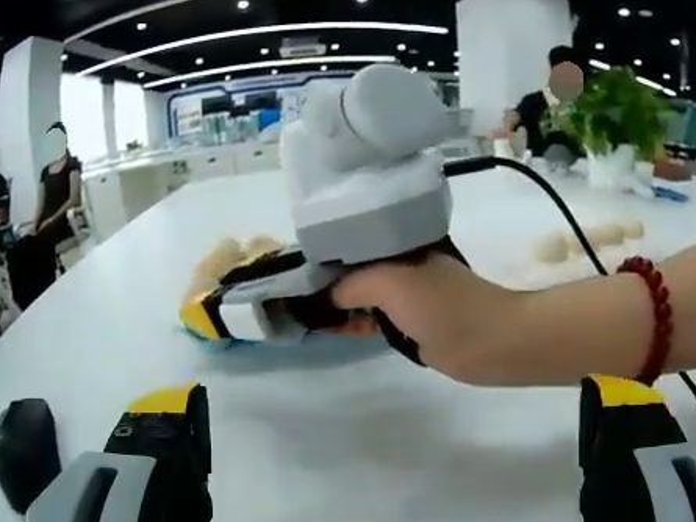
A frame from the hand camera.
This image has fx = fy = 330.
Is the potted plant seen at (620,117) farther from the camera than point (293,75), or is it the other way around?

point (293,75)

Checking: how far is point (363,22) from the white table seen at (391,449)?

587.5 cm

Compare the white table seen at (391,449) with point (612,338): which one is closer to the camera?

point (612,338)

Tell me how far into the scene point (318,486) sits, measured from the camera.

13.9 cm

